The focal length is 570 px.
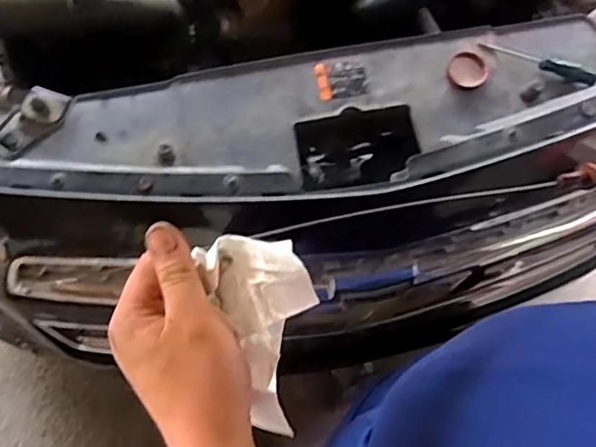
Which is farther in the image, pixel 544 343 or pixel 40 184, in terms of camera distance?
pixel 40 184

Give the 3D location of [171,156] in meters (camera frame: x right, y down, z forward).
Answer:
(-0.146, -0.076, 0.628)

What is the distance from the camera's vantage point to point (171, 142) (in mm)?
630

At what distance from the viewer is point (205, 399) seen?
0.309 meters

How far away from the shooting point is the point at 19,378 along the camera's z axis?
1.376 m

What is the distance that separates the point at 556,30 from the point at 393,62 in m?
0.212

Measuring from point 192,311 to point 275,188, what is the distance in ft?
0.936

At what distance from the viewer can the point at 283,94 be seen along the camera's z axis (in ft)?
2.175

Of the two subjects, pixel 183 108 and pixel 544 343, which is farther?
pixel 183 108

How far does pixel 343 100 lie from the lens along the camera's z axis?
671 mm

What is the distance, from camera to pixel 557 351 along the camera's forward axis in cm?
36.5

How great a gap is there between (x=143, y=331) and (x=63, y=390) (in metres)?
1.241

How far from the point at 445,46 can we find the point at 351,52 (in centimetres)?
11.4

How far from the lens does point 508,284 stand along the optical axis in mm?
897

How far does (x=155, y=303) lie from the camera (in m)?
0.347

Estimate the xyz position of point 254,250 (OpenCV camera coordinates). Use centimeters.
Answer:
(-2.9, 1.7, 35.4)

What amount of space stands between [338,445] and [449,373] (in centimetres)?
22.8

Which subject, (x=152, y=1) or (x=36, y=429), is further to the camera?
(x=36, y=429)

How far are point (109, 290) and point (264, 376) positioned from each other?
1.130 feet

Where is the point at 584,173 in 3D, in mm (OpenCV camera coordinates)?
(200, -36, 443)

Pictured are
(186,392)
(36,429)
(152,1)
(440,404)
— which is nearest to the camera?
(186,392)

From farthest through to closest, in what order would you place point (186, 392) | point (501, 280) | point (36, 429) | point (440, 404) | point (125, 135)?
point (36, 429), point (501, 280), point (125, 135), point (440, 404), point (186, 392)

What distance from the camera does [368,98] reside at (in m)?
0.677
